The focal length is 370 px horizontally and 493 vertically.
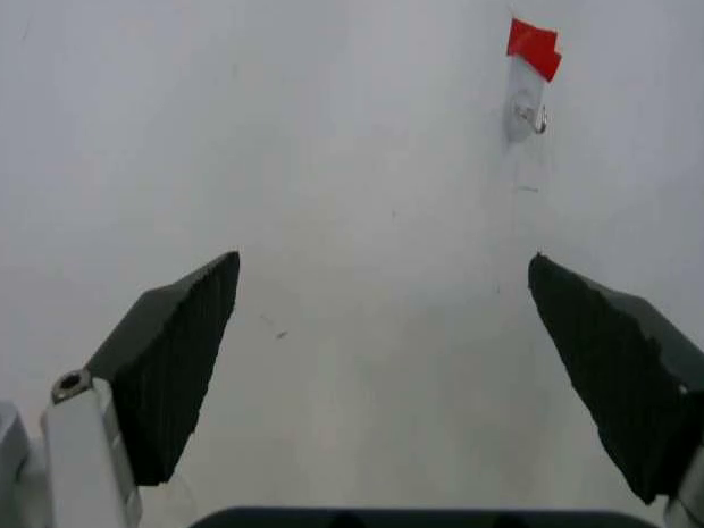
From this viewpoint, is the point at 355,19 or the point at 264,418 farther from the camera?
the point at 264,418

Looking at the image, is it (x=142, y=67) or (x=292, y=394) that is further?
(x=292, y=394)

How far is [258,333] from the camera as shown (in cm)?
39.1

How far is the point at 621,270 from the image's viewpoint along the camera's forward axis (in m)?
0.449

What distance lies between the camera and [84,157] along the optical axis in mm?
327

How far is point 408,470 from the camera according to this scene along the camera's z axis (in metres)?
0.464

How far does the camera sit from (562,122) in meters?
0.393

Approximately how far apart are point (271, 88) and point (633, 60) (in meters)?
0.376

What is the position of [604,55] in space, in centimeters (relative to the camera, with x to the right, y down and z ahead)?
(26.3, -16.3, 38.3)

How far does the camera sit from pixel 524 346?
17.73 inches

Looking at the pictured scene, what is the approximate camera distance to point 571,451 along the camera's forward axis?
503mm

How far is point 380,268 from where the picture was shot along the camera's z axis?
1.302 feet

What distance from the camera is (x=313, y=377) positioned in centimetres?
41.4

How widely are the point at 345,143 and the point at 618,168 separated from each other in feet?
1.022

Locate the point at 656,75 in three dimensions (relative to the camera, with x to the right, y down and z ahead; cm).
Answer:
(32.8, -15.2, 39.8)

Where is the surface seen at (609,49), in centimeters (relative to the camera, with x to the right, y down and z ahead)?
(26.7, -16.7, 38.2)

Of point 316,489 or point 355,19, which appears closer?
point 355,19

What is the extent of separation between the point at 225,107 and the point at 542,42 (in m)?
0.312

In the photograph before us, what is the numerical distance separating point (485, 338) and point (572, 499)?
0.256 m

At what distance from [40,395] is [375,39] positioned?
42.1 centimetres

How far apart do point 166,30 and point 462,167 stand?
29.3 centimetres
